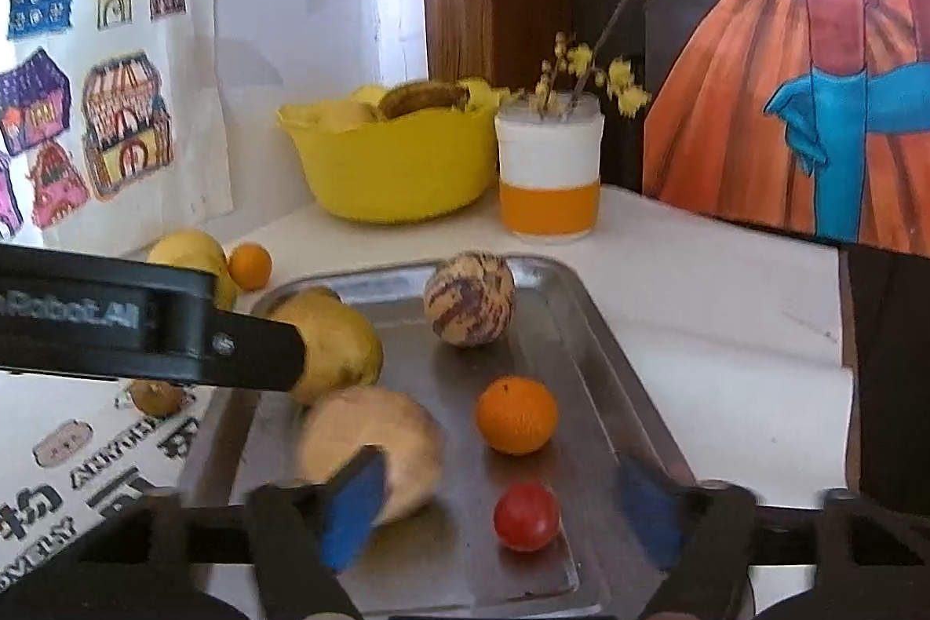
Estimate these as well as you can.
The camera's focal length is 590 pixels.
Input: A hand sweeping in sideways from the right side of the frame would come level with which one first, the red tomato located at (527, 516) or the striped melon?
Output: the red tomato
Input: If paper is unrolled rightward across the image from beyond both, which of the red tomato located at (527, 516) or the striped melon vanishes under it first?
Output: the striped melon
